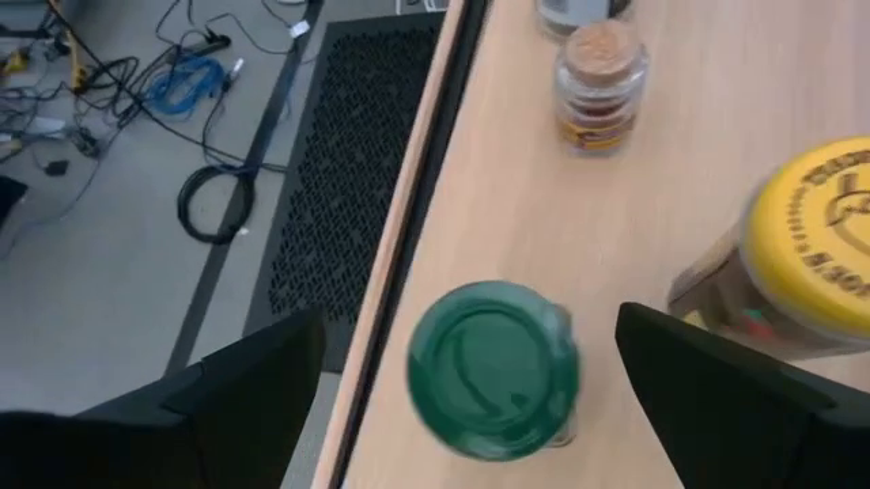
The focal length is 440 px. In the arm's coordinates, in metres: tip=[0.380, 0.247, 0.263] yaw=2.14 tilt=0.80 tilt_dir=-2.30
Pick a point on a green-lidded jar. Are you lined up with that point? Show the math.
Green-lidded jar: at (495, 367)
Going straight down, the gripper lands at: (481, 328)
Gap right in the picture ≈ 0.003 m
Gap up in the picture ≈ -0.009 m
Picture right, in the arm's axes = (cos(yaw), sin(yaw)) = (cos(2.14), sin(2.14)) = (-0.539, 0.842)
Picture up, in the arm's axes = (-sin(yaw), cos(yaw)) = (-0.842, -0.539)
Move = gap right × picture right + gap up × picture up = 0.003 × (-0.539, 0.842) + (-0.009) × (-0.842, -0.539) = (0.006, 0.007) m
Target = tip + move = (0.380, 0.247) + (0.006, 0.007) = (0.386, 0.254) m
Distance to move = √(0.006² + 0.007²) = 0.009 m
Lined up (within 0.02 m)? 0.009 < 0.02, so yes
